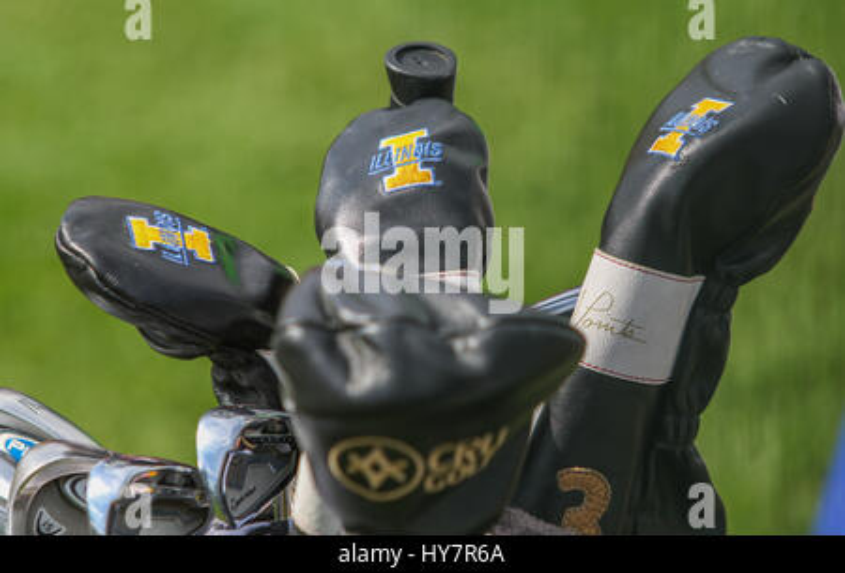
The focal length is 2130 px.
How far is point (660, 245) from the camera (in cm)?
92.2
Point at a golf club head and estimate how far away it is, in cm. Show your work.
Location: (147, 498)
Edge pixels: (87, 491), (211, 506)
Span in the image = √((211 - 87)² + (506 - 491)²) = 125 px
Physical span ≈ 5.4 cm
Distance from the camera = focal length × physical span / span in the image = 2130 × 5.4 / 125 = 92.0 cm
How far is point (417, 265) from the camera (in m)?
0.895
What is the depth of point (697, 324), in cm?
93.8
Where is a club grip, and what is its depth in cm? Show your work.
Location: (421, 72)
Edge pixels: (387, 76), (457, 68)
Span in the image = √((457 - 387)² + (76 - 68)²) = 70 px
Physical span ≈ 3.3 cm
Distance from the camera = focal length × physical span / span in the image = 2130 × 3.3 / 70 = 100.4 cm
